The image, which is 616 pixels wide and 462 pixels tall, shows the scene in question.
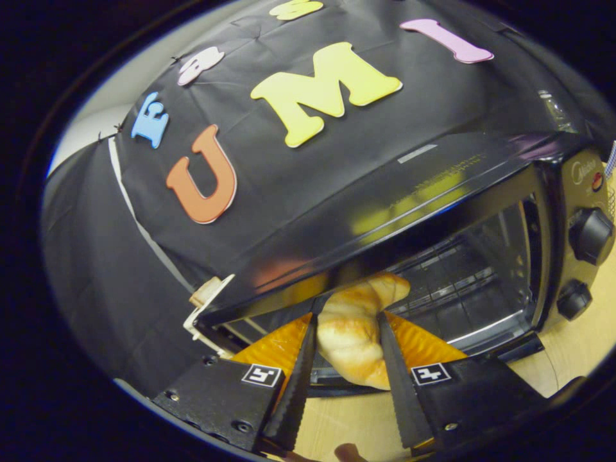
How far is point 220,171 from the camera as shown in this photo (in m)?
0.55

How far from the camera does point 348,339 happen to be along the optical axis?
104mm

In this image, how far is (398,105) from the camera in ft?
1.19

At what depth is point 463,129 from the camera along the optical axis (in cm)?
32.1

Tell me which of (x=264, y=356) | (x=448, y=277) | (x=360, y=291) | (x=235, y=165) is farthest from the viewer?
(x=235, y=165)

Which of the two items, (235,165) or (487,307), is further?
(235,165)

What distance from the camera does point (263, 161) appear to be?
1.674 ft

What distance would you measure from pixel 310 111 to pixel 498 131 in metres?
0.48

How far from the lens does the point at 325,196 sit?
490mm

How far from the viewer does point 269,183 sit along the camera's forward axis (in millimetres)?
521

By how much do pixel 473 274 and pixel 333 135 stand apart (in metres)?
0.43

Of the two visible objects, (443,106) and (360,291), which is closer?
(360,291)

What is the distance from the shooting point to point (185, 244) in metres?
0.66

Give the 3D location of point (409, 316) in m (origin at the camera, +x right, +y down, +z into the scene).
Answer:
(0.115, 0.115, 0.201)

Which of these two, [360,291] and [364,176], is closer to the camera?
[360,291]

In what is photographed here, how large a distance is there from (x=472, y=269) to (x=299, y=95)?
0.57 m

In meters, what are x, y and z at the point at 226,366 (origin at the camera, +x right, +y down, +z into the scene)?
(-0.040, 0.067, 0.068)

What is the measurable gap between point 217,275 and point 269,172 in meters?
0.44

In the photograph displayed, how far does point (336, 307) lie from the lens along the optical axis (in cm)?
12.5

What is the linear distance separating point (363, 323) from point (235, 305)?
0.09 m

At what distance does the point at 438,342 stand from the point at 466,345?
10.4cm

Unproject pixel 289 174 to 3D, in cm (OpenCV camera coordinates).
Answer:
(-5.0, -16.1, 50.0)

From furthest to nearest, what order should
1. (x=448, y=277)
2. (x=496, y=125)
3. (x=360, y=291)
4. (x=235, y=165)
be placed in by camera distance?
1. (x=235, y=165)
2. (x=496, y=125)
3. (x=448, y=277)
4. (x=360, y=291)
